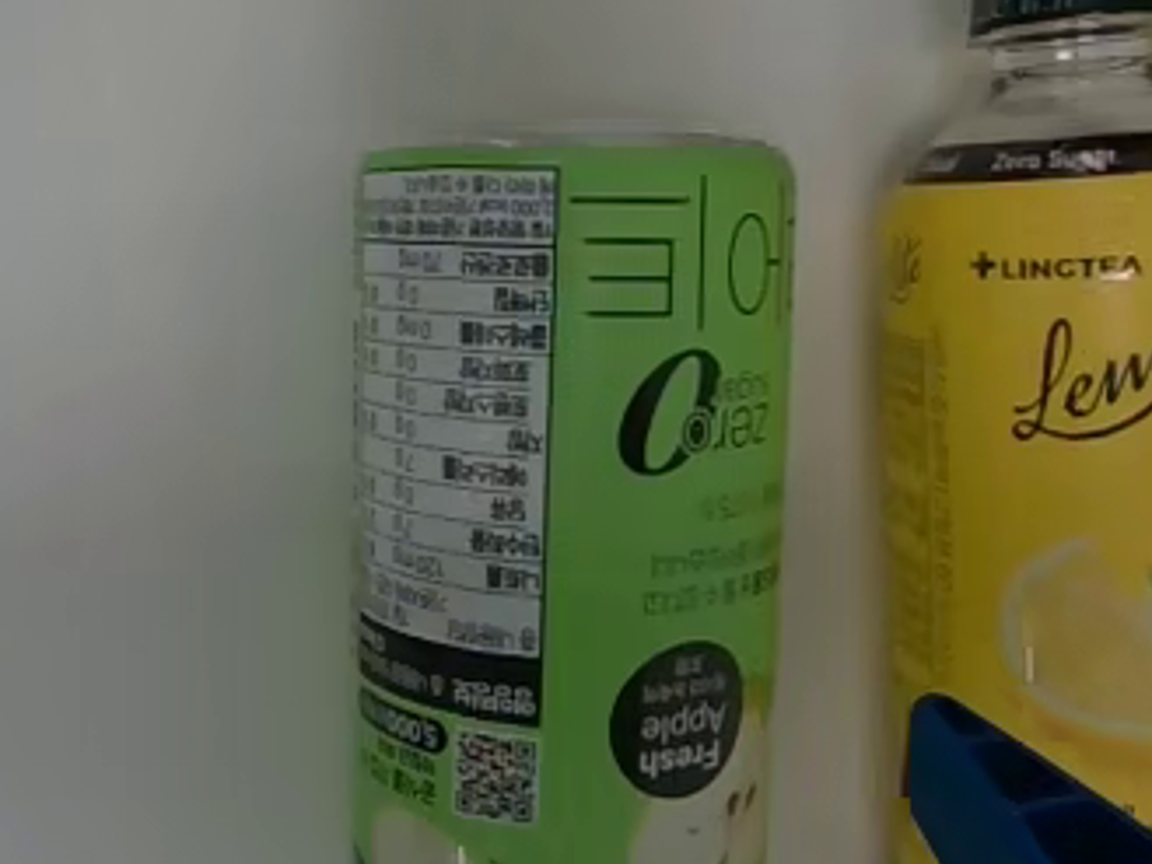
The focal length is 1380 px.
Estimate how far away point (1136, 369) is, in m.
0.20
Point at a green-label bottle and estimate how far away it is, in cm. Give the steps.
Location: (579, 771)
Endpoints: (355, 799), (765, 802)
Size in pixels = sqrt((765 - 355)**2 + (802 - 799)**2) = 410 px
Real size ~ 5.8 cm
Distance = focal length * real size / size in pixels = 1380 * 5.8 / 410 = 19.5 cm
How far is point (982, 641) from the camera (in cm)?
21.7
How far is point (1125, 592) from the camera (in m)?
0.20
